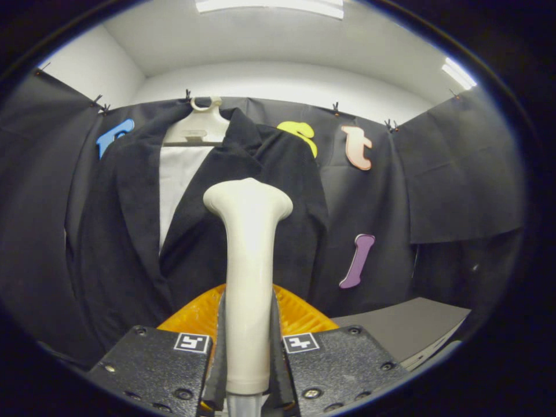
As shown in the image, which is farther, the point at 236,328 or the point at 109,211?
the point at 109,211

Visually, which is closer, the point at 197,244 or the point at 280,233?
the point at 197,244

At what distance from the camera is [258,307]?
0.328 ft

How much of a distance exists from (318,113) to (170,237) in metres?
1.005

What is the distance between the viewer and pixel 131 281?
170mm

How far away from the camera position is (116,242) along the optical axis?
177 mm

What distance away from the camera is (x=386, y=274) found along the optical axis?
79.0cm

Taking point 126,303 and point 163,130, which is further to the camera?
point 163,130

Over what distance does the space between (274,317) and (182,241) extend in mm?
152

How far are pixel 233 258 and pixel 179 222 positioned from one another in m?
0.106

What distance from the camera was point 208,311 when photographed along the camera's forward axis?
0.294ft

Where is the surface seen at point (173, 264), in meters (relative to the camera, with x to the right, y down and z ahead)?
(-0.121, 0.077, 0.186)

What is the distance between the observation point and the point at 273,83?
0.929m

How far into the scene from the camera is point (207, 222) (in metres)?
0.204

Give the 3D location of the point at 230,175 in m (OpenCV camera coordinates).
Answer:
(-0.057, -0.048, 0.222)

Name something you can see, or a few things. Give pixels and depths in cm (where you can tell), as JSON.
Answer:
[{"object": "pale hanger", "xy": [197, 127]}, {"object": "garment steamer", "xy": [249, 243], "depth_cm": 12.7}, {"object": "grey tabletop", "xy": [397, 329]}, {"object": "black jacket", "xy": [136, 231], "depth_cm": 17.9}]

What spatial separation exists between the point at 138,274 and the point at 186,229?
0.102m

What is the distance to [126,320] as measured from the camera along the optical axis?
144mm
